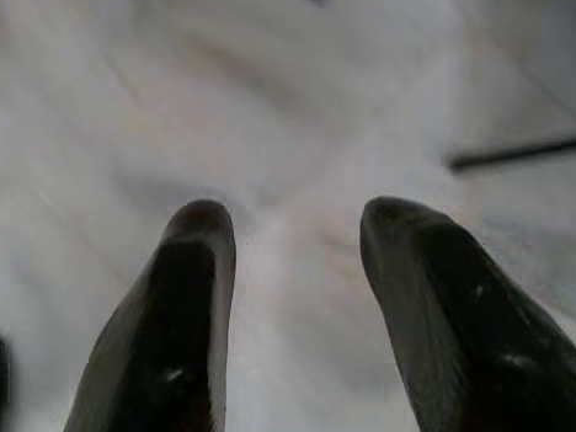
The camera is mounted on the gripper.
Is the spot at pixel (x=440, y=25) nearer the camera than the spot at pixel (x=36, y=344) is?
No
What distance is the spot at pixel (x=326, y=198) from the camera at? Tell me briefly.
690 millimetres.
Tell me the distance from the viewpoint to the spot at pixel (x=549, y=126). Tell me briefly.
About 789 millimetres.
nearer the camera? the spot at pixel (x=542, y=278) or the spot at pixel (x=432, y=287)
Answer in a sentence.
The spot at pixel (x=432, y=287) is closer.
